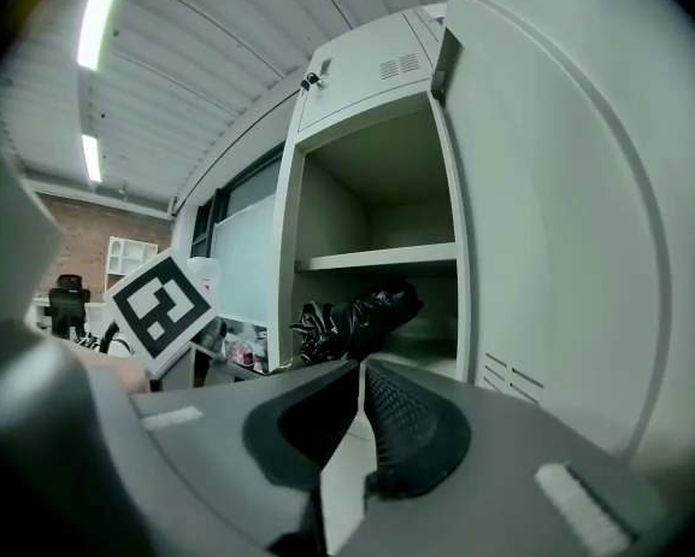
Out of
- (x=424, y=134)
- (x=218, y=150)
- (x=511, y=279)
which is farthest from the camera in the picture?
(x=218, y=150)

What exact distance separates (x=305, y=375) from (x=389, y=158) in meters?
0.383

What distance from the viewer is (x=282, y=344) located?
264 mm

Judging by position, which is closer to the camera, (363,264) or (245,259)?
(363,264)

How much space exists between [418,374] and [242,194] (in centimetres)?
249.6

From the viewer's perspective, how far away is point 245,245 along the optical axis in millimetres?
1699

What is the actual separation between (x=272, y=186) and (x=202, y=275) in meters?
1.018

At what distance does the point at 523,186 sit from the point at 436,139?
0.859 feet

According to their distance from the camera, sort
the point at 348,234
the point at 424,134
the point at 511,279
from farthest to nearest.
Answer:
the point at 348,234 > the point at 424,134 > the point at 511,279

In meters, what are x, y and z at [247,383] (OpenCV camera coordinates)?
(-0.044, 0.046, 0.069)

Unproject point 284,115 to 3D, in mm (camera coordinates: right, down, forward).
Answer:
(-561, -1376, 1193)

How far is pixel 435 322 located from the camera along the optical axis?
1.646 ft

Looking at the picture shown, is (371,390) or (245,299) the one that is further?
(245,299)

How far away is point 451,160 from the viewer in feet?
0.474

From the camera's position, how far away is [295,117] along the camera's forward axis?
293 mm

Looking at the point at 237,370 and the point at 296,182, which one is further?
the point at 296,182

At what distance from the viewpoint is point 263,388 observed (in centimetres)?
6.7

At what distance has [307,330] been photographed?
199 mm

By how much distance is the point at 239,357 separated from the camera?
122.6cm

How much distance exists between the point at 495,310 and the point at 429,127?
11.18 inches

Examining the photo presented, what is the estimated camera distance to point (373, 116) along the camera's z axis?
0.694 feet

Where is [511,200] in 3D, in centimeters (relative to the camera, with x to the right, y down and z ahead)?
(10.5, -5.0, 8.5)

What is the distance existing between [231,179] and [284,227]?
2502 mm
